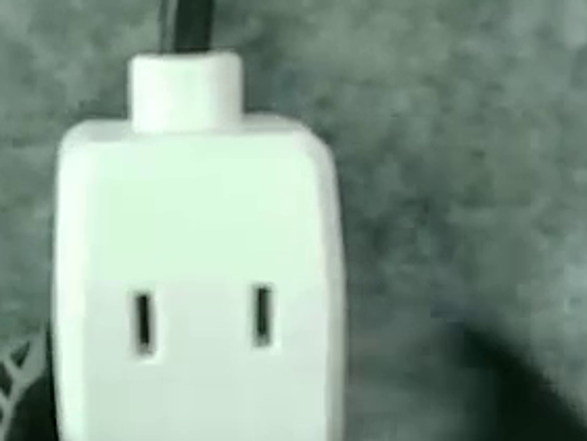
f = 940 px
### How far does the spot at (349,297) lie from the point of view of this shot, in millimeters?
about 125 mm

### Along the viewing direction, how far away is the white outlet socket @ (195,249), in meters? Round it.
about 0.09 m

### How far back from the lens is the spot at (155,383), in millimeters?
about 94 mm

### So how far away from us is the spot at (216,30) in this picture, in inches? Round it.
about 4 in

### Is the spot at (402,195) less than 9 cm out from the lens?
no

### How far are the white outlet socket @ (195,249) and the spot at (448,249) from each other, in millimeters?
about 44 mm

